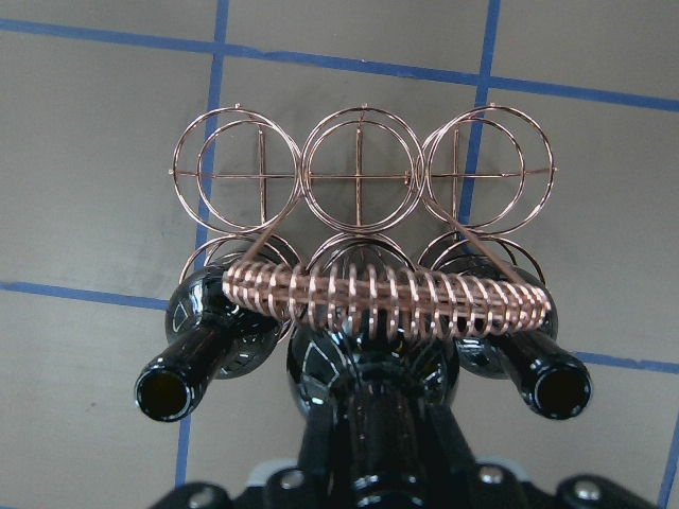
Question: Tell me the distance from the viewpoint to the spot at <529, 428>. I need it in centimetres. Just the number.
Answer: 47.5

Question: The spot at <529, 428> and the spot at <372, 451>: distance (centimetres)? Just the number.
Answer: 41.1

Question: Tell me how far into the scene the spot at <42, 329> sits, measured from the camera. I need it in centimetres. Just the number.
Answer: 47.2

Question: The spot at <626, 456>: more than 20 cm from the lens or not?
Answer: Yes

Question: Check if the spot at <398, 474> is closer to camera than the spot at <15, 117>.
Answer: Yes

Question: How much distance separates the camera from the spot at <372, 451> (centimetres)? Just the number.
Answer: 12.2

